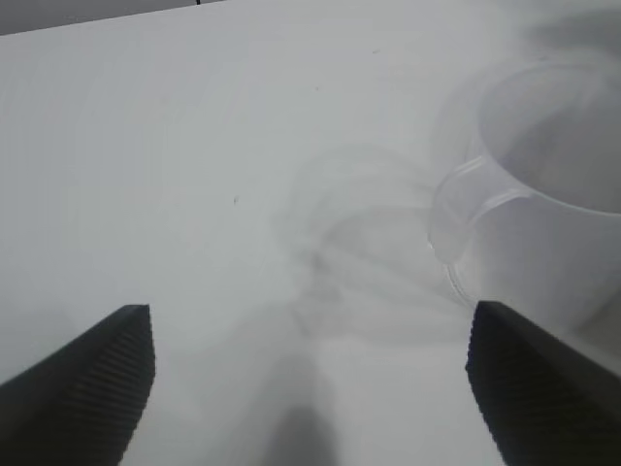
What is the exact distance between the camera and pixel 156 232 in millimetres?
247

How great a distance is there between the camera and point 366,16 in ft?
1.225

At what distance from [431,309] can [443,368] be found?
26 mm

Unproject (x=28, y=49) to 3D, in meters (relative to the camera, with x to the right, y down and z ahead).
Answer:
(-0.212, -0.125, 0.372)

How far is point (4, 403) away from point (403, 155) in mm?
226

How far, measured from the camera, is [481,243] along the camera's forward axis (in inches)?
8.96

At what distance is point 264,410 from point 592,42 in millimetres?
307

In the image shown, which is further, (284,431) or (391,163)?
(391,163)

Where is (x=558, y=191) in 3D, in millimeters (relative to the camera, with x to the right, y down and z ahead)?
(118, -14, 247)

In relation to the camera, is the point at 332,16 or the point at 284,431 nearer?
the point at 284,431

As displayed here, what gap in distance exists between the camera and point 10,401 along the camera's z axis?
0.257ft

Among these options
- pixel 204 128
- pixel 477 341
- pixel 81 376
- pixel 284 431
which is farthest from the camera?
pixel 204 128

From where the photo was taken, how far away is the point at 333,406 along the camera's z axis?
18.5 centimetres

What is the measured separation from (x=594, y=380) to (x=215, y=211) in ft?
0.652

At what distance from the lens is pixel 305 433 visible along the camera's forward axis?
17.9cm

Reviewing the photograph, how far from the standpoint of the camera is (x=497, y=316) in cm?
10.9

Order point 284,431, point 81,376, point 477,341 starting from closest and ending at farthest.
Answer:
1. point 81,376
2. point 477,341
3. point 284,431

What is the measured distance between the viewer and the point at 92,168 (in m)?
0.283

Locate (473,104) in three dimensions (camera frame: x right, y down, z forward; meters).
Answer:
(0.093, -0.068, 0.297)

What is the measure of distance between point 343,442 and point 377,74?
229 mm

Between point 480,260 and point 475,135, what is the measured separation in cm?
8.4

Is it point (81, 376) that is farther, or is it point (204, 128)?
point (204, 128)

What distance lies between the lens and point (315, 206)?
25.2 cm
